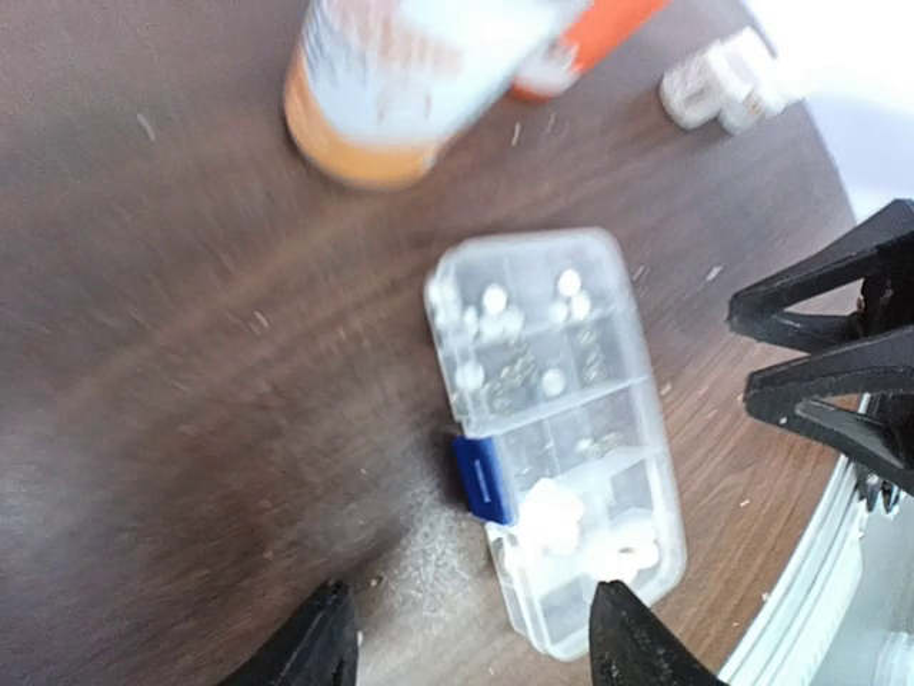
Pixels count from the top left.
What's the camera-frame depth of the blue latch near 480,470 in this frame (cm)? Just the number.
12.8
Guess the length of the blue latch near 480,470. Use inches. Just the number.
1.0
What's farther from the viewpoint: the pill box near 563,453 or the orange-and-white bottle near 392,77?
pill box
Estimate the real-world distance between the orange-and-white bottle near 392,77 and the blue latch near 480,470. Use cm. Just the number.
10.0
